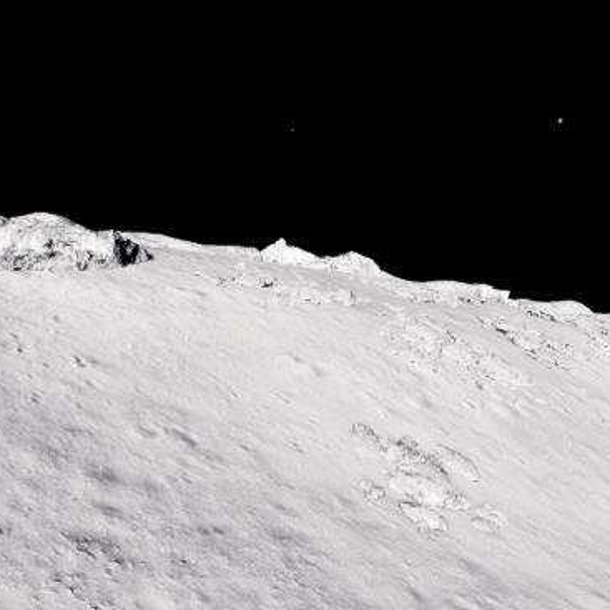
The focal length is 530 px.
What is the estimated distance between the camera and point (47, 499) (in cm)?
1029

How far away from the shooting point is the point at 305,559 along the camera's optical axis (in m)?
10.9

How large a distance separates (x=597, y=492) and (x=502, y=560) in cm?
802

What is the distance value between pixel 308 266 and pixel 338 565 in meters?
35.2

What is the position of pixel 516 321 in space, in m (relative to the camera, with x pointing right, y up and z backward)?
(15.83, -1.40, -39.69)

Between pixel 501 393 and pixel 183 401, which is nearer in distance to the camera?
pixel 183 401

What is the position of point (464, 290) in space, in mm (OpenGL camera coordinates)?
(15771, 1255, -52559)

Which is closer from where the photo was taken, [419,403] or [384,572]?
[384,572]

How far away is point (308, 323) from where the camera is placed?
2700 cm

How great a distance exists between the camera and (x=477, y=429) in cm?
2086

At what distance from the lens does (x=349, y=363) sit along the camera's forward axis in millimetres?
23534

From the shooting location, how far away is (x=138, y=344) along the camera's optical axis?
20.1 m

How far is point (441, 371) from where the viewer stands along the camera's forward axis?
82.9 feet

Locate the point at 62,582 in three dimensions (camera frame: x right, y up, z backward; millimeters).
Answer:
(-3905, -4497, -8281)

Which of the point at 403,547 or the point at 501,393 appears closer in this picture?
the point at 403,547

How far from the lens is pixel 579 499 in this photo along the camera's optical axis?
17.9 meters

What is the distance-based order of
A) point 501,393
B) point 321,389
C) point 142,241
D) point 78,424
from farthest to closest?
point 142,241
point 501,393
point 321,389
point 78,424

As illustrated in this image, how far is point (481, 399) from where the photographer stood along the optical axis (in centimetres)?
2347

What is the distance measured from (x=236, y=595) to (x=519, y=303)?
58.5 metres

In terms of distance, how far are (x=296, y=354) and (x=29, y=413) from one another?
38.6 feet

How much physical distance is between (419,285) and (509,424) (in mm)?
21952

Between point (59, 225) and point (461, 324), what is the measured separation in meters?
33.6

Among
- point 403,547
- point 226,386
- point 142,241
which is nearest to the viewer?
point 403,547
